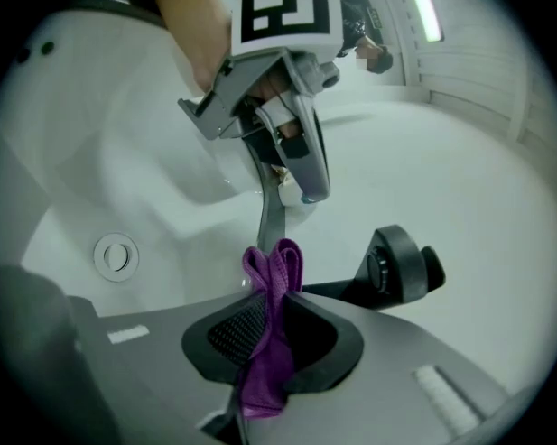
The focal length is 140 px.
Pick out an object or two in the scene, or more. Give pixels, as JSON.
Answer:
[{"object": "purple cloth", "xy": [262, 371]}]

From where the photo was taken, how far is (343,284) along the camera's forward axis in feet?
0.462

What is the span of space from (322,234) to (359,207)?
115 millimetres

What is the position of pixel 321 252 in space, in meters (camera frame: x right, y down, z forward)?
(0.087, 0.060, 0.263)

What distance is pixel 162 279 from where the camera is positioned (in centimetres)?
14.3

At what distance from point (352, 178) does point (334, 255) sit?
0.252m

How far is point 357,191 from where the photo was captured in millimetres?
325

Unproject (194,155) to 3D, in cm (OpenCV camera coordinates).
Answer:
(-15.6, -12.4, 21.4)

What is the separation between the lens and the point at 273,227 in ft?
0.795

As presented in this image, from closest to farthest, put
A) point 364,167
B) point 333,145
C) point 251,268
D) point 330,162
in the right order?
point 251,268, point 364,167, point 330,162, point 333,145

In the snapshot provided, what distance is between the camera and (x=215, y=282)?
0.513 ft

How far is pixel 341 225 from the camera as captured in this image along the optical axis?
0.284 metres

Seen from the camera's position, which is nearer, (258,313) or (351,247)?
(258,313)

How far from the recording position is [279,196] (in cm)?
33.8

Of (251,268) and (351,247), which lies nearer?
(251,268)

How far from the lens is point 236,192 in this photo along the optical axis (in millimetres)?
259

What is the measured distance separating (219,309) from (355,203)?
1.113 feet

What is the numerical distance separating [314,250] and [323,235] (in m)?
0.041
